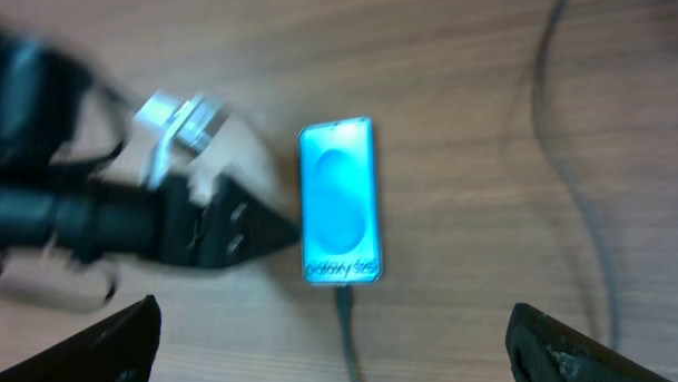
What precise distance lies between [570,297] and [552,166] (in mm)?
101

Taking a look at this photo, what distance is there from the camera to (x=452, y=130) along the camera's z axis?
31.6cm

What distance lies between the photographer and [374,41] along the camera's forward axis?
35.2cm

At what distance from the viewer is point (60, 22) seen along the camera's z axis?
49.7 centimetres

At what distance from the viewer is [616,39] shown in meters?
0.290

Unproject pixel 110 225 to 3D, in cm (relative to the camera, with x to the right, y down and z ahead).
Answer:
(-13.9, 2.1, 21.7)

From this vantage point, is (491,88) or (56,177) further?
(491,88)

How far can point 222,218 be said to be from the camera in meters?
0.225

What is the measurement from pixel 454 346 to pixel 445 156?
157 mm

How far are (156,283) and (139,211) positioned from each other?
7.47 inches

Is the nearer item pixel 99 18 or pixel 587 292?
pixel 587 292

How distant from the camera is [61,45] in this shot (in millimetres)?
489

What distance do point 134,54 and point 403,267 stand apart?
0.416 m

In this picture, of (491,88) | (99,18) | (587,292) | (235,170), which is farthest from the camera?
(99,18)

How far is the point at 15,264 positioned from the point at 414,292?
0.497 metres

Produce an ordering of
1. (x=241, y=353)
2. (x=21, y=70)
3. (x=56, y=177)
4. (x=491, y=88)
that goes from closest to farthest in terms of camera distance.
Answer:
(x=21, y=70), (x=56, y=177), (x=491, y=88), (x=241, y=353)

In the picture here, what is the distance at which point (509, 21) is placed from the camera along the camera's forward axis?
317mm

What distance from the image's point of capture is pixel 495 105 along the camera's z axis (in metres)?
0.309

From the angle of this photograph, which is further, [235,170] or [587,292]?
[235,170]

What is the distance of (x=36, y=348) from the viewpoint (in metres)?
0.418

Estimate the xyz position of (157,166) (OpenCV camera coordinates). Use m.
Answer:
(-0.129, -0.017, 0.254)

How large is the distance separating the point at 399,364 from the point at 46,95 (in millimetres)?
307

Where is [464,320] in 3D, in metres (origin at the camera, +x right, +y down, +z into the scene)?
(0.101, 0.103, 0.291)
